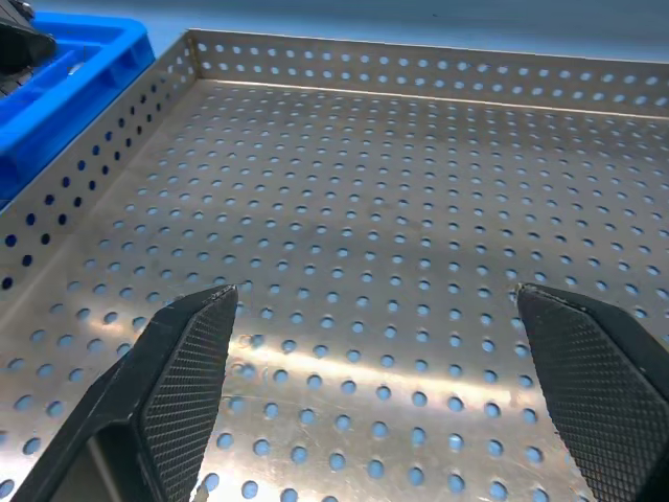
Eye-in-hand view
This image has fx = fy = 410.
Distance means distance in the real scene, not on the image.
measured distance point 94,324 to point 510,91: 14.1 inches
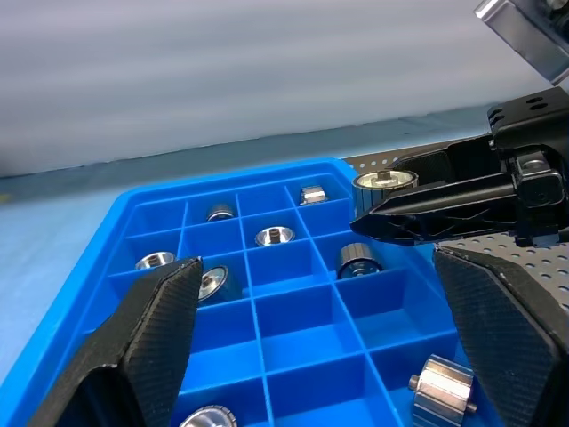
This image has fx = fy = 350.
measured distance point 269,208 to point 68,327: 8.4 inches
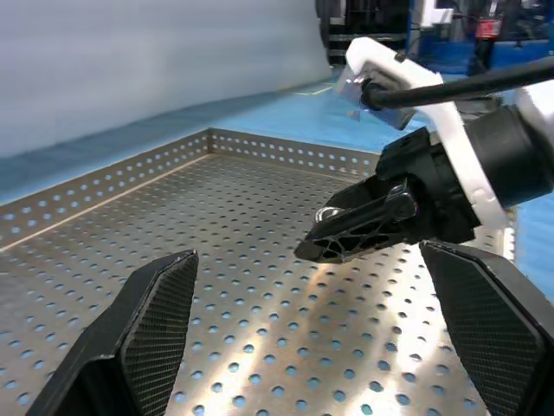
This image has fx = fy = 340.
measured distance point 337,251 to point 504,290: 5.0 inches
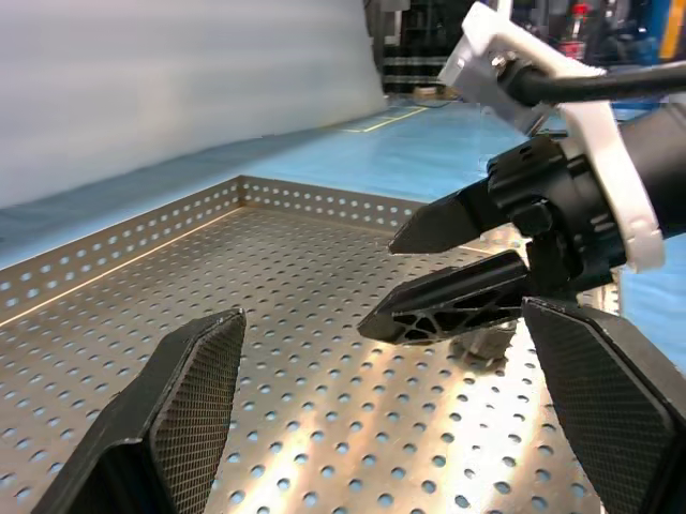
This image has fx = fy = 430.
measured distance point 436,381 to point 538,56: 7.0 inches
